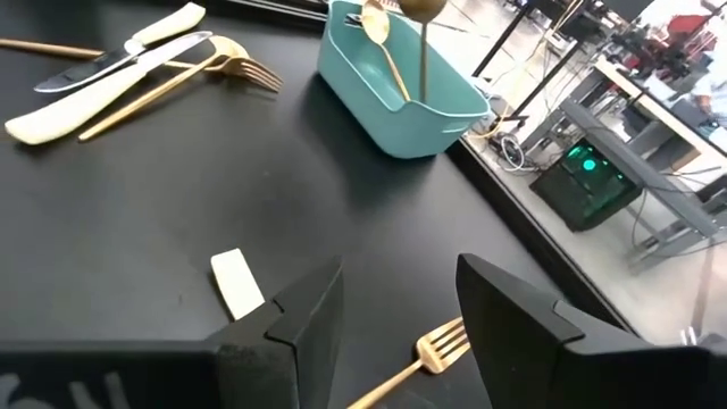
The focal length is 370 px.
Gripper stays still; the handle seen at (423, 63) moves. Left or right in the image to align?

left

to avoid bumping into the gold fork seen at (423, 352), should the gripper go left or right?

left

Does the gold fork seen at (423, 352) lie farther from the camera than the handle seen at (423, 63), or closer to it?

closer

Ignoring left and right, is the gold fork seen at (423, 352) up or down from the handle seen at (423, 63) in the picture?

down

